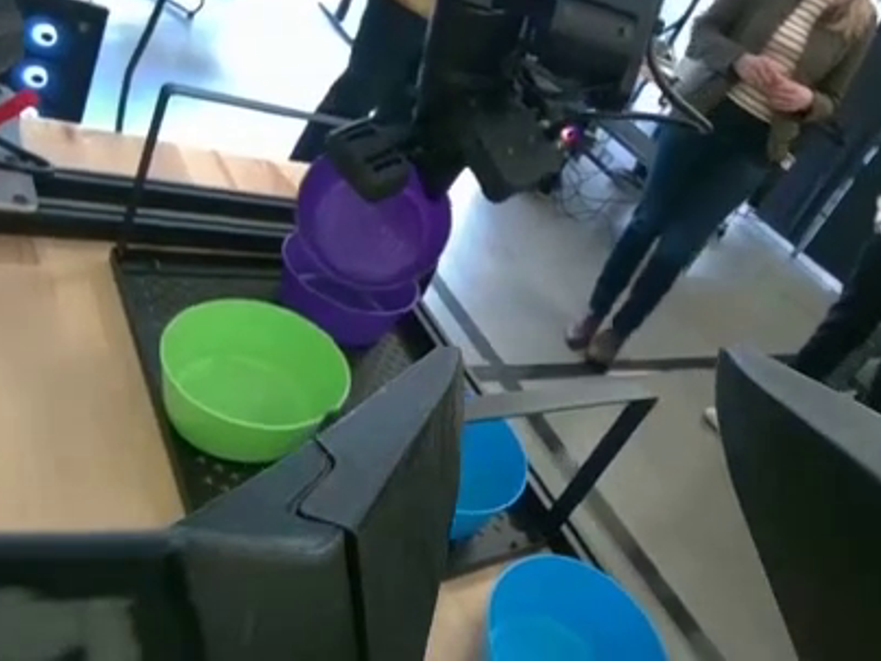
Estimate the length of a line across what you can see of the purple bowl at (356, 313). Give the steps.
Actual size ≈ 9.6 cm
Edge pixels: (282, 276), (396, 321)
Size in pixels = sqrt((396 - 282)^2 + (321 - 276)^2) = 123 px
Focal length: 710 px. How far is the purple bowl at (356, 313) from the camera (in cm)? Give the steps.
Depth = focal length * actual size / size in pixels = 710 * 9.6 / 123 = 55.4 cm
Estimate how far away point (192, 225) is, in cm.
59.2
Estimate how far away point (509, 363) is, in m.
2.283
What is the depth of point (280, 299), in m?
0.591
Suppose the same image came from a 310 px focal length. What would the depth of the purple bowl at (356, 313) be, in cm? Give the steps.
Depth = focal length * actual size / size in pixels = 310 * 9.6 / 123 = 24.2 cm
